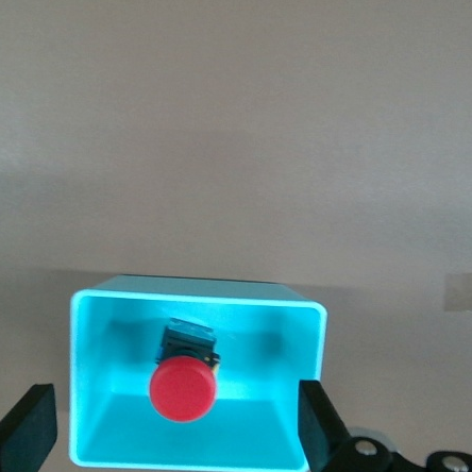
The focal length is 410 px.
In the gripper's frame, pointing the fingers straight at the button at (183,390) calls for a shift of 0.2 cm left and 2.9 cm down.
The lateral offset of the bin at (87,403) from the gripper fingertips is 6.4 cm left.
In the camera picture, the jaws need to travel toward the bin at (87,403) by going down.
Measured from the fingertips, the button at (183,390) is 6.8 cm away.
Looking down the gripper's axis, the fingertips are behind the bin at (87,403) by 9.0 cm.
